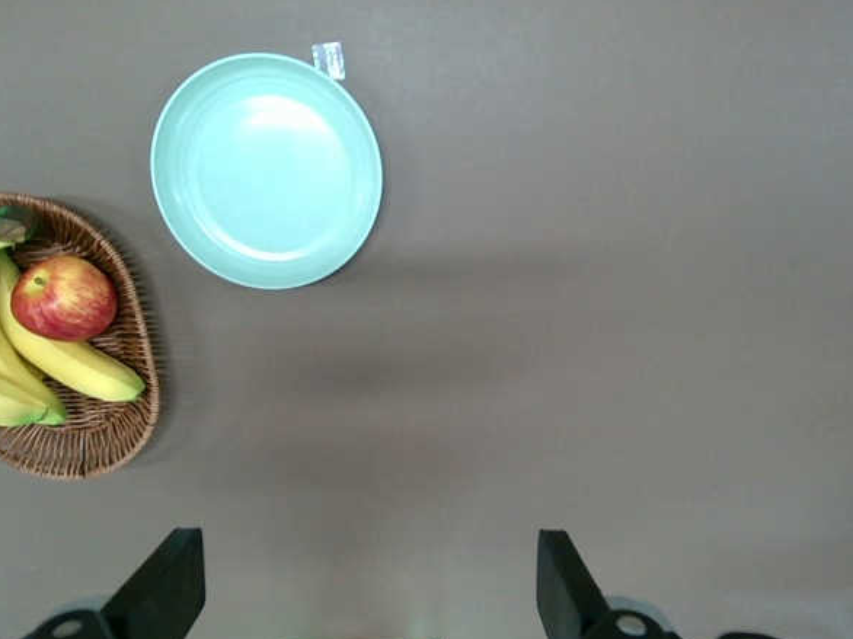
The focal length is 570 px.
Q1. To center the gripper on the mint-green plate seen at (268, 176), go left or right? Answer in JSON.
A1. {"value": "left"}

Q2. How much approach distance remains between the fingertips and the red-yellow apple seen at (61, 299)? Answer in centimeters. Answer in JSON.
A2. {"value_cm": 30.3}

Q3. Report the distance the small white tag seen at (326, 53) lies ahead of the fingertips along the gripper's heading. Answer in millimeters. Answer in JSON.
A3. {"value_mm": 339}

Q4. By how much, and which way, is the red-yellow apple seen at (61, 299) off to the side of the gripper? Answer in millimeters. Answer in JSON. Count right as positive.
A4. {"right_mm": -275}

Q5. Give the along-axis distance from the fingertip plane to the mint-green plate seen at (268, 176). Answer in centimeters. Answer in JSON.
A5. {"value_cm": 35.6}

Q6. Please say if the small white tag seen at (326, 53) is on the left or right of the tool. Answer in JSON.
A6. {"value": "left"}

